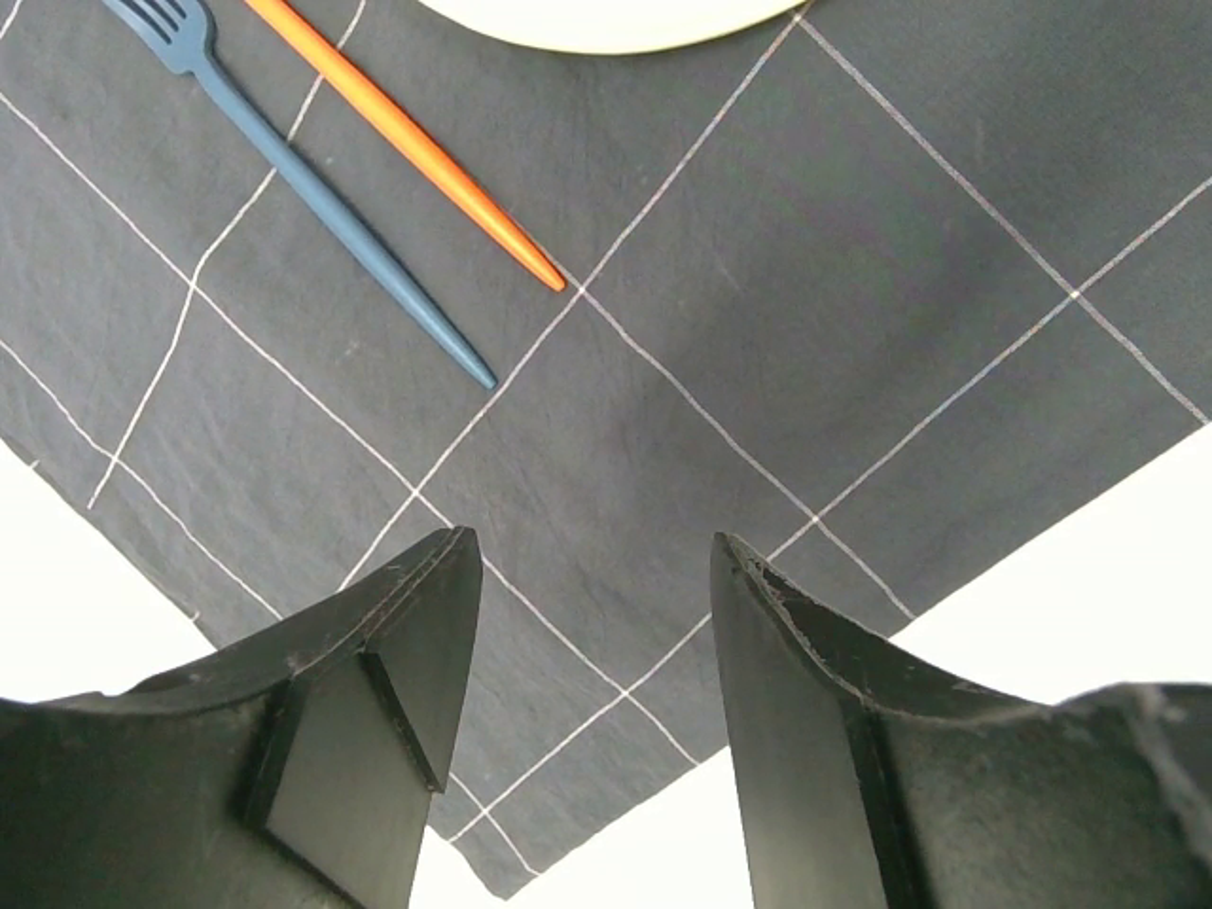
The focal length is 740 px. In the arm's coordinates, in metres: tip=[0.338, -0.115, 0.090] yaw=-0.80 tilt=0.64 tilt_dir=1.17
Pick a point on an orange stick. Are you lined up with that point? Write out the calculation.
Orange stick: pixel (381, 112)
Going straight down, the gripper lands at: (674, 441)
Error right in the image ~ -0.085 m
Error up in the image ~ 0.091 m
Image right, in the arm's axes = (cos(yaw), sin(yaw)) = (cos(-0.80), sin(-0.80)) = (0.697, -0.717)
Image up, in the arm's axes = (-sin(yaw), cos(yaw)) = (0.717, 0.697)
Move = error right * image right + error up * image up = -0.085 * (0.697, -0.717) + 0.091 * (0.717, 0.697) = (0.006, 0.124) m
Goal = tip + move = (0.338, -0.115) + (0.006, 0.124) = (0.344, 0.009) m
Distance to move = sqrt(0.006**2 + 0.124**2) = 0.124 m
Lined up (within 0.02 m)? 0.124 >= 0.02, so no
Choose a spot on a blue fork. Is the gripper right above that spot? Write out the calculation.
Blue fork: pixel (186, 38)
Going straight down, the gripper lands at: (674, 441)
Error right in the image ~ -0.151 m
Error up in the image ~ 0.114 m
Image right, in the arm's axes = (cos(yaw), sin(yaw)) = (cos(-0.80), sin(-0.80)) = (0.697, -0.717)
Image up, in the arm's axes = (-sin(yaw), cos(yaw)) = (0.717, 0.697)
Move = error right * image right + error up * image up = -0.151 * (0.697, -0.717) + 0.114 * (0.717, 0.697) = (-0.024, 0.188) m
Goal = tip + move = (0.338, -0.115) + (-0.024, 0.188) = (0.314, 0.073) m
Distance to move = sqrt((-0.024)**2 + 0.188**2) = 0.190 m
Lined up (within 0.02 m)? 0.190 >= 0.02, so no
